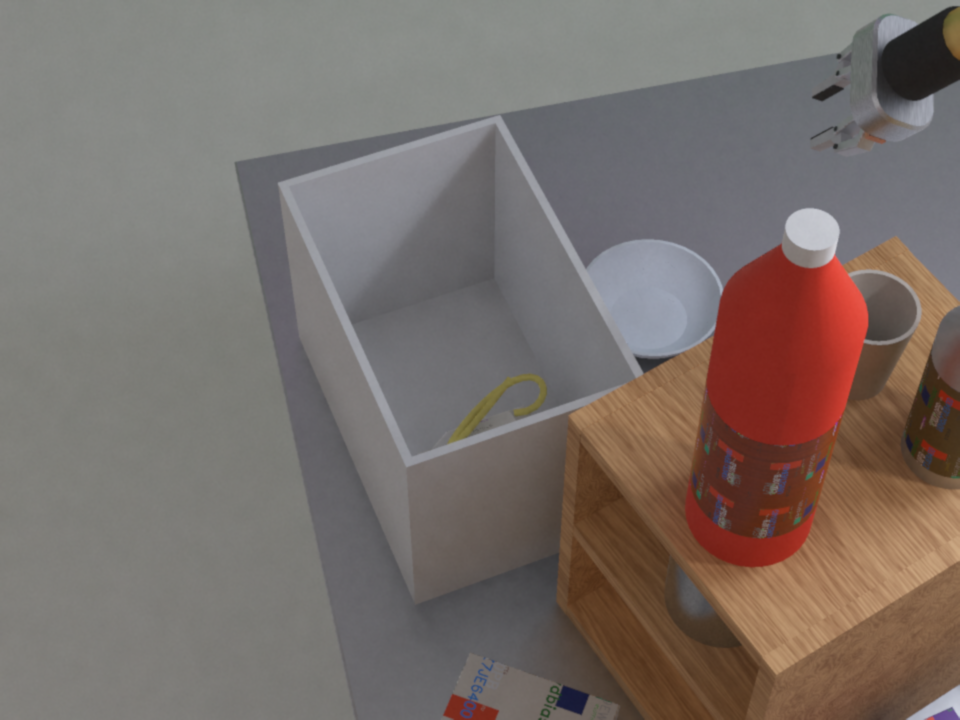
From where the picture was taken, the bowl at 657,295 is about 176 centimetres away.
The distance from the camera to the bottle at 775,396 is 111 centimetres.
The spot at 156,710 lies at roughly 222 centimetres from the camera.
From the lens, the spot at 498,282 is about 177 centimetres away.
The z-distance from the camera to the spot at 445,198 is 165 centimetres.
